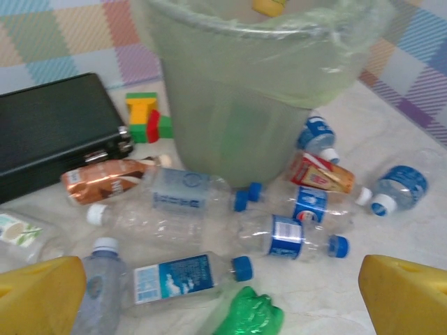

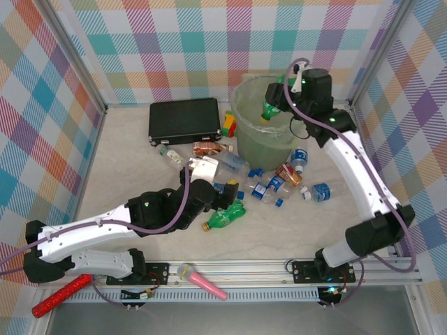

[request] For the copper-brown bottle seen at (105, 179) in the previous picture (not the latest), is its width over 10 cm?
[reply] no
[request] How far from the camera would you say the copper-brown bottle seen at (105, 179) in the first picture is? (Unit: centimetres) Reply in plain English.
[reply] About 40.4 cm from the camera.
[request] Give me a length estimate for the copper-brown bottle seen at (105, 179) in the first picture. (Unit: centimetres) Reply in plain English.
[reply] I'd say 13.7 cm.
